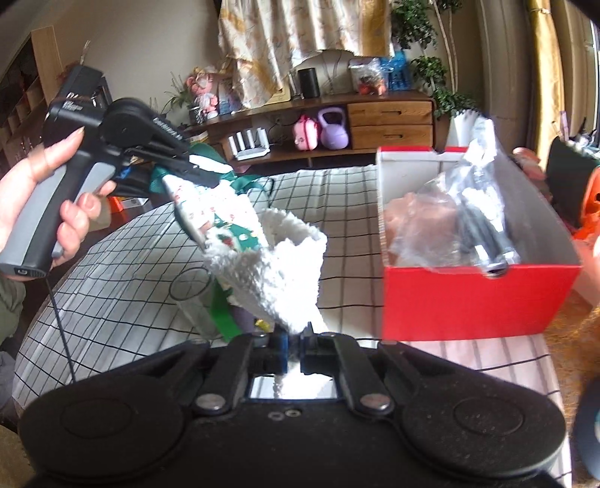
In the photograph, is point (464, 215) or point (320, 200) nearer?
point (464, 215)

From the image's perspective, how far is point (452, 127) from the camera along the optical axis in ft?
4.252

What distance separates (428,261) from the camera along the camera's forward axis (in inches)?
8.67

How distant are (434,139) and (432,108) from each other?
193 mm

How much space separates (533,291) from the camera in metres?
0.180

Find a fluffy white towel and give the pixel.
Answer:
(284,273)

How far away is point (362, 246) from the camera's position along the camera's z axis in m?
0.393

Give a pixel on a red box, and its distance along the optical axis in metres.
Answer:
(472,300), 0.205 metres

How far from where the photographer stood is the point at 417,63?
4.228 feet

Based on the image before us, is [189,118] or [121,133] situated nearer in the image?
[121,133]

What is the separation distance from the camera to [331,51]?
1429mm

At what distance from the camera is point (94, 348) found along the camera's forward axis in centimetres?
33.0

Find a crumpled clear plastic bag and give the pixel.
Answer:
[443,222]

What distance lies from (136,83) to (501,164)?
8.305 feet

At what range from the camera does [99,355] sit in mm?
319

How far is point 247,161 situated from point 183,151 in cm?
167.5

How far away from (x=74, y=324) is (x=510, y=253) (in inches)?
24.76

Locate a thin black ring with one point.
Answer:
(187, 285)

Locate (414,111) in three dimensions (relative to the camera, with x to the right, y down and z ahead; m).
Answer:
(0.664, -0.803, 1.304)

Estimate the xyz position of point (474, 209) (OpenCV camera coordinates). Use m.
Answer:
(0.173, -0.045, 0.227)
